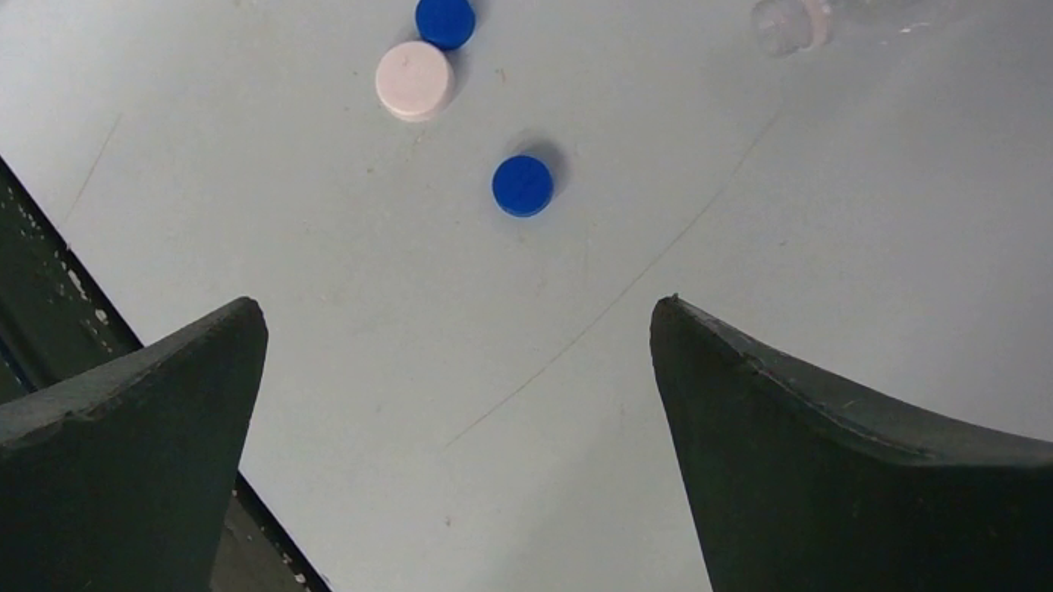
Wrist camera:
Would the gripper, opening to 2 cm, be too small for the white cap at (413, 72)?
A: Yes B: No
A
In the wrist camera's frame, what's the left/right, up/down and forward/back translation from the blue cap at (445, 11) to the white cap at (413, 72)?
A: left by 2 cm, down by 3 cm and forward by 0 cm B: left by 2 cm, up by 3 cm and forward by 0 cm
A
